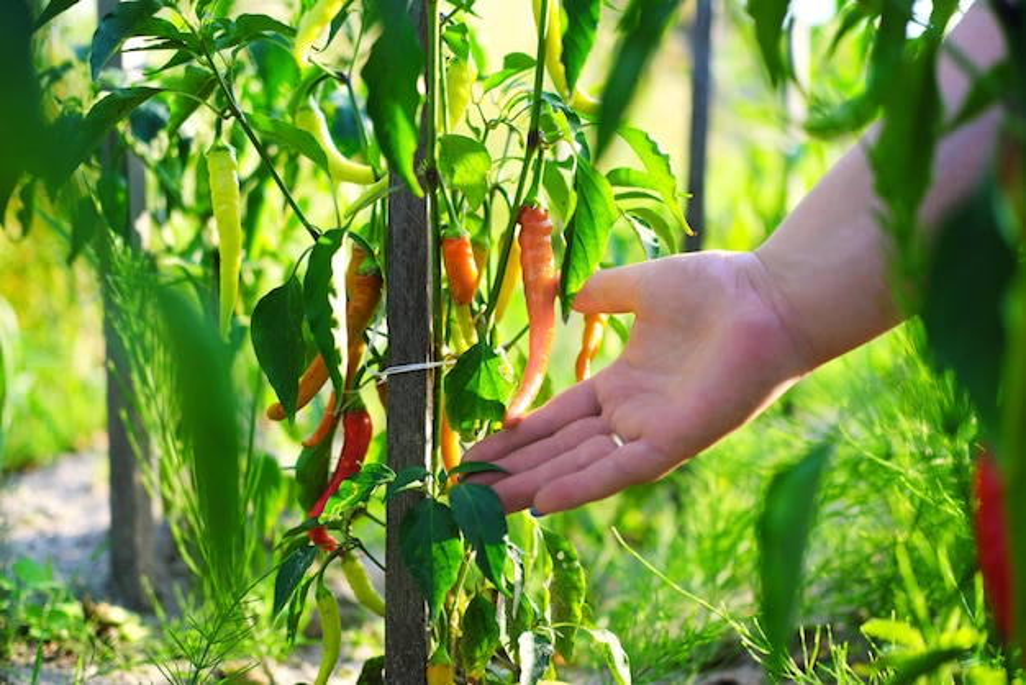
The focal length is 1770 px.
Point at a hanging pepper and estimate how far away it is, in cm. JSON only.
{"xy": [536, 305], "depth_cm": 88.0}
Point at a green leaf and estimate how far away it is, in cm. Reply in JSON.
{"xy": [207, 435], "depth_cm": 54.9}
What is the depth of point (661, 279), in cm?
86.4
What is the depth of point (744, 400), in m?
0.820
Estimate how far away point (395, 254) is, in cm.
87.1
